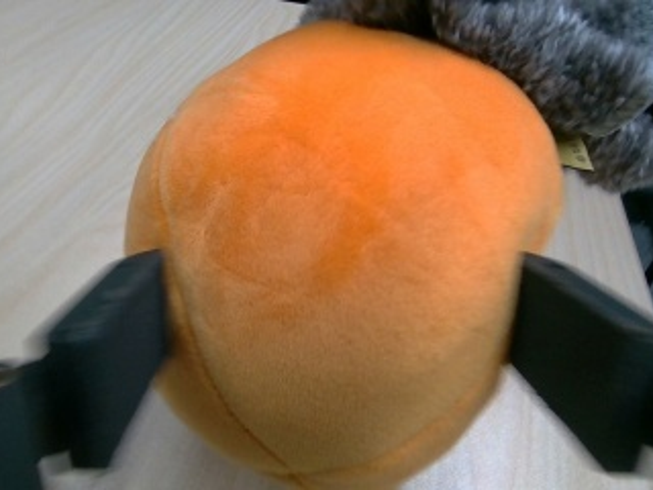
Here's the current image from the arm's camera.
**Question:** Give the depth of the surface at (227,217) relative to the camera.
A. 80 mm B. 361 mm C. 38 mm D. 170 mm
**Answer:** A

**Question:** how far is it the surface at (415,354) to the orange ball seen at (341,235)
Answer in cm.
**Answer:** 2.3 cm.

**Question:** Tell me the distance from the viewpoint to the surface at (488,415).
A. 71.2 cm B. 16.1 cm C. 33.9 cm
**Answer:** B

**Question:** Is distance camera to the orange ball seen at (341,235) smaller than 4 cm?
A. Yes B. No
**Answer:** B

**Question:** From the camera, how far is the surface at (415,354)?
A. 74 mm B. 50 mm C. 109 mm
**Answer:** A

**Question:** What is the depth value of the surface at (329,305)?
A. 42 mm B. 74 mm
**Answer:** B

